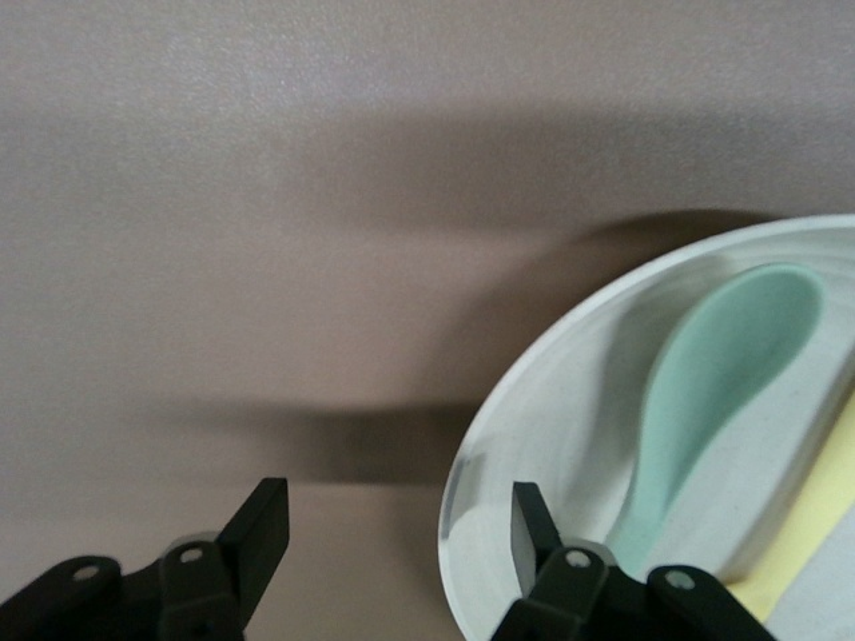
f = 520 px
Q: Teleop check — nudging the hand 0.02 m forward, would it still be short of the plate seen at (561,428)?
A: No
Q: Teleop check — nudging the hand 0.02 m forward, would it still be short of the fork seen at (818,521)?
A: No
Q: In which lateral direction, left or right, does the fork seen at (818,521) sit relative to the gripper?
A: Right
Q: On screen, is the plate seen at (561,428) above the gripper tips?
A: Yes
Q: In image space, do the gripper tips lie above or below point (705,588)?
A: Above
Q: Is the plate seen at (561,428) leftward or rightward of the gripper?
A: Right
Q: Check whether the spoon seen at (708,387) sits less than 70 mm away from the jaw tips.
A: No
